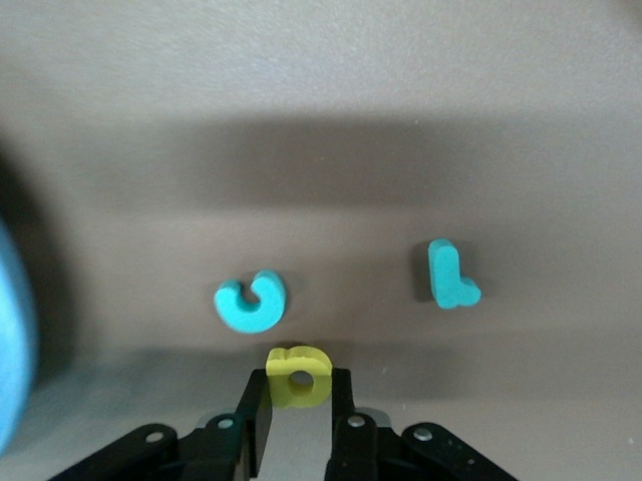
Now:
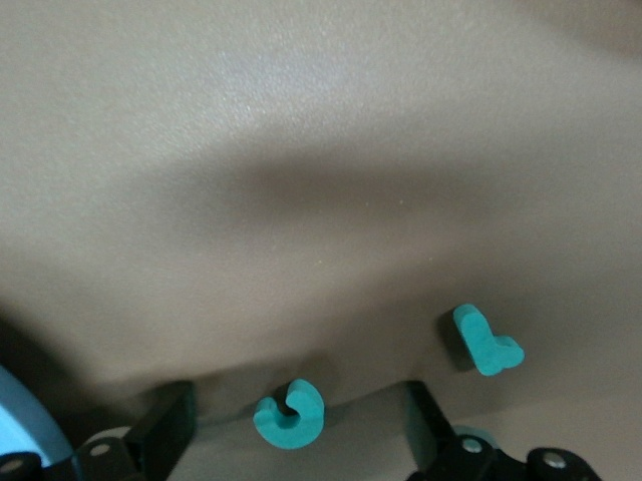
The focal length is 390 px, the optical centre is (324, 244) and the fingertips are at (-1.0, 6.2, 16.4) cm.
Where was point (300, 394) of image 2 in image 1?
[266, 283]
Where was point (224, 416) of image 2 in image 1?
[185, 289]
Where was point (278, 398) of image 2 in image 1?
[243, 282]
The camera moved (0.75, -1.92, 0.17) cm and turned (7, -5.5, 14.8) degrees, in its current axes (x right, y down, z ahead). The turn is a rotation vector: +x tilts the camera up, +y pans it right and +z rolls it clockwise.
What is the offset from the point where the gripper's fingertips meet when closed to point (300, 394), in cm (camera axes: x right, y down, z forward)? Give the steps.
In image 1: (266, 283)
Lens distortion: small
Without the rotation = (266, 283) rotated by (-7, 5.5, -14.8) degrees = (321, 340)
Parallax in y = 340 - 394 = -54 px
Pixels from centre = 340 - 244 = 96 px
Depth = (focal length * move down - pixels from centre * move ahead) / parallax = (390 * (-1.92) - 96 * 0.17) / (-54) = (-748.8 - 16.32) / (-54) = -765.12 / (-54) = 14.2 cm
Right of the camera = (x - centre x) * depth / focal length = (300 - 324) * 14.2 / 390 = -0.9 cm
Down from the camera = (y - centre y) * depth / focal length = (394 - 244) * 14.2 / 390 = 5.5 cm
Offset = (right, down, depth) - fingertips = (-0.9, 5.5, 14.2) - (-1.0, 6.2, 16.4) = (0.1, -0.7, -2.2) cm
Between the fingers? yes
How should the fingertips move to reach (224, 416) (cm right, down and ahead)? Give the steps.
In image 1: (185, 289)
Lens distortion: small
Without the rotation = (185, 289) rotated by (-7, 5.5, -14.8) degrees = (244, 365)
Parallax in y = 365 - 416 = -51 px
Pixels from centre = 365 - 244 = 121 px
Depth = (focal length * move down - pixels from centre * move ahead) / parallax = (390 * (-1.92) - 121 * 0.17) / (-51) = (-748.8 - 20.57) / (-51) = -769.37 / (-51) = 15.1 cm
Right of the camera = (x - centre x) * depth / focal length = (224 - 324) * 15.1 / 390 = -3.9 cm
Down from the camera = (y - centre y) * depth / focal length = (416 - 244) * 15.1 / 390 = 6.7 cm
Offset = (right, down, depth) - fingertips = (-3.9, 6.7, 15.1) - (-1.0, 6.2, 16.4) = (-2.9, 0.5, -1.3) cm
Between the fingers? maybe
